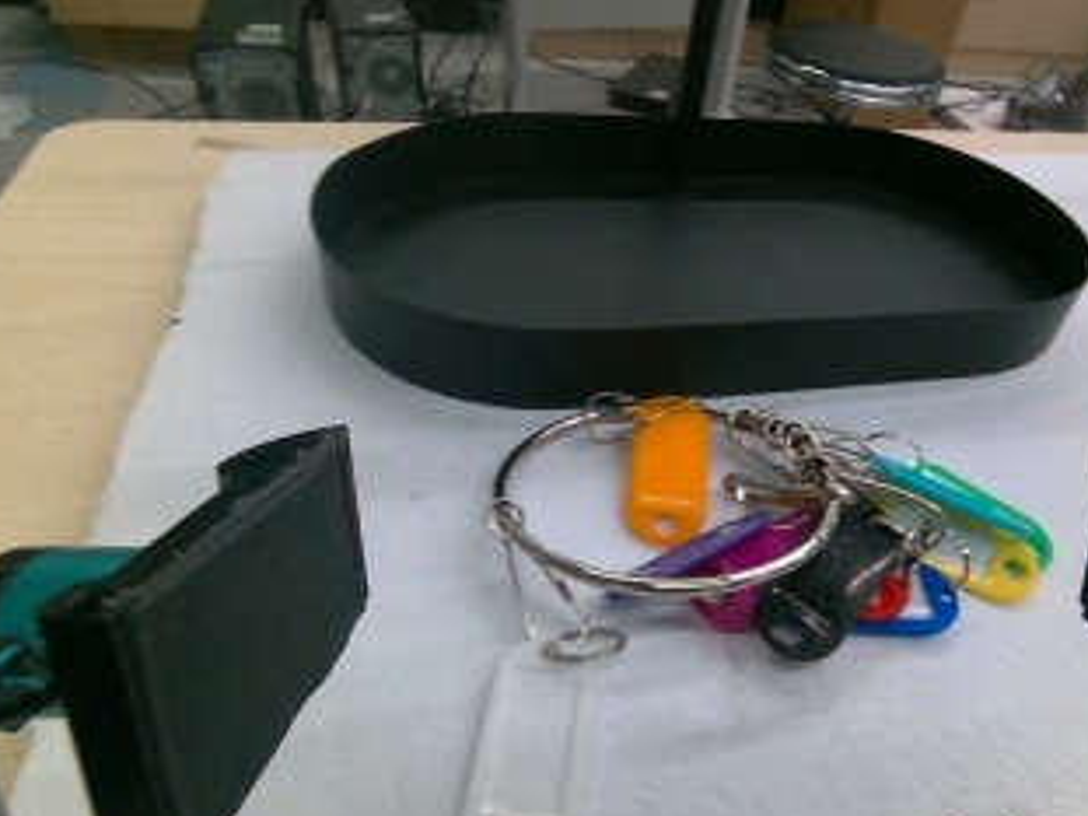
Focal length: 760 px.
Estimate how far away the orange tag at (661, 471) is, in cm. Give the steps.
Physical span ≈ 2.2 cm
Edge pixels: (631, 471), (708, 471)
Span in the image = 708 − 631 = 77 px
Distance = focal length × physical span ÷ span in the image = 760 × 2.2 ÷ 77 = 21.7 cm
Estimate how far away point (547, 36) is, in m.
2.479
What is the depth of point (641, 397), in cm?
23.9
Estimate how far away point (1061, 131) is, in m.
2.232
